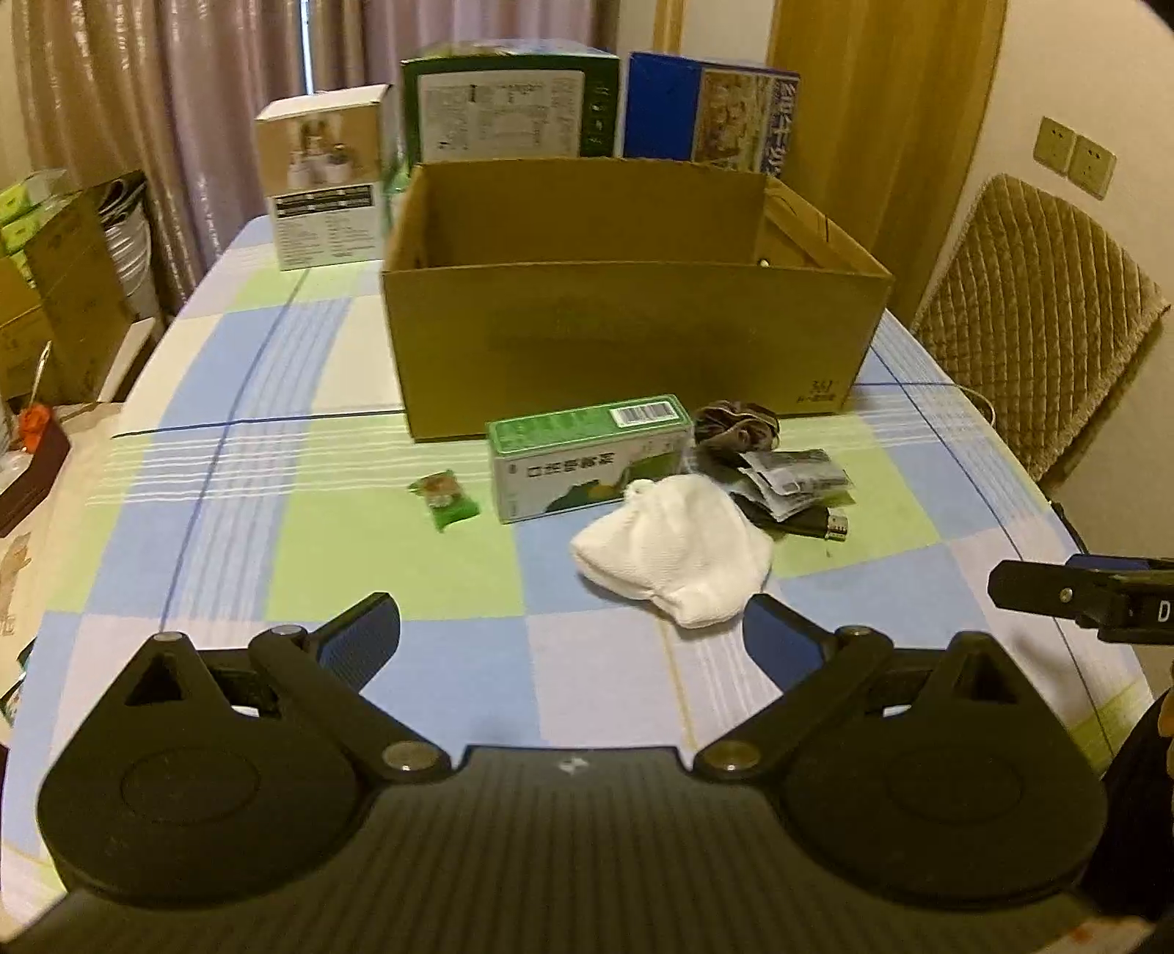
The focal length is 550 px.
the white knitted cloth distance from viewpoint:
0.268 m
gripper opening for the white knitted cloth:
0.082 m
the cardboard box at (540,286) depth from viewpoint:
0.291 m
